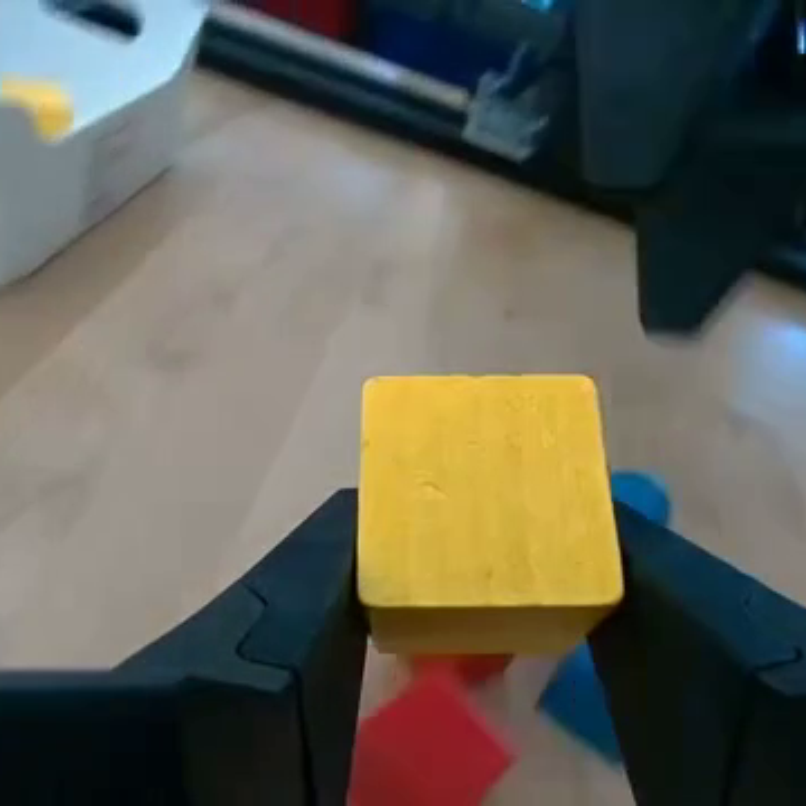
Question: With equal real widths, which would appear narrower in the image: the blue block at (652,495) or the yellow cube at (489,547)?
Options: the yellow cube | the blue block
Answer: the blue block

Question: Would pushing the yellow cube at (489,547) to the left, as seen from the camera, move it toward the blue block at (652,495)?
Options: no | yes
Answer: no

Question: If the camera image is displayed rotated a half-turn, which side, left or right, would the yellow cube at (489,547) be on relative to the blue block at (652,495)?
Options: right | left
Answer: right

Question: Advising a photographer using on-camera flash on two matching objects: which risks being overexposed, the blue block at (652,495) or the yellow cube at (489,547)?
Options: the yellow cube | the blue block
Answer: the yellow cube

